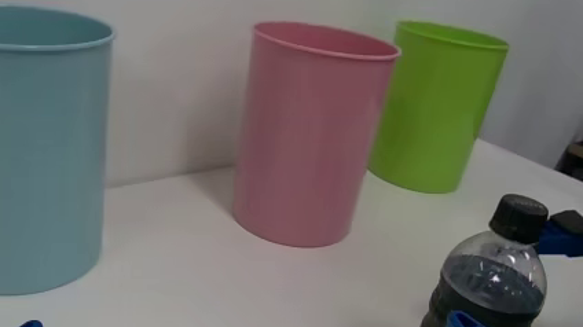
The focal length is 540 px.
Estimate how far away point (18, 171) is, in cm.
39.4
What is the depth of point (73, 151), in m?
0.410
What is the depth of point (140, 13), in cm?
56.2
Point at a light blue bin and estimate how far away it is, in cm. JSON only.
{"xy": [13, 142], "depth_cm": 38.2}
